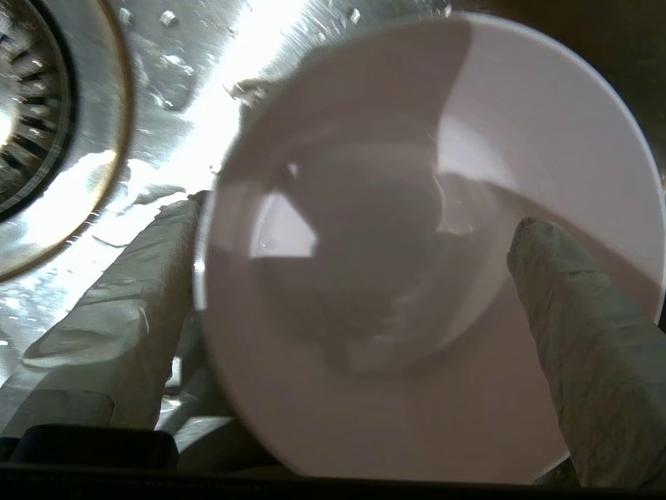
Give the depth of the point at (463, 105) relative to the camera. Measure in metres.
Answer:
Estimated at 0.142 metres.
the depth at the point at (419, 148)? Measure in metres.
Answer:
Approximately 0.153 metres.
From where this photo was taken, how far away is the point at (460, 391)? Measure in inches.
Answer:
Depth: 5.9 inches.
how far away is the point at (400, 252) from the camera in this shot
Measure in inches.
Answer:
Looks like 6.2 inches.
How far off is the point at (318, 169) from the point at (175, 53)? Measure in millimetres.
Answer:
My estimate is 60 millimetres.
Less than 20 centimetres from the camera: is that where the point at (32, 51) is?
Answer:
Yes.
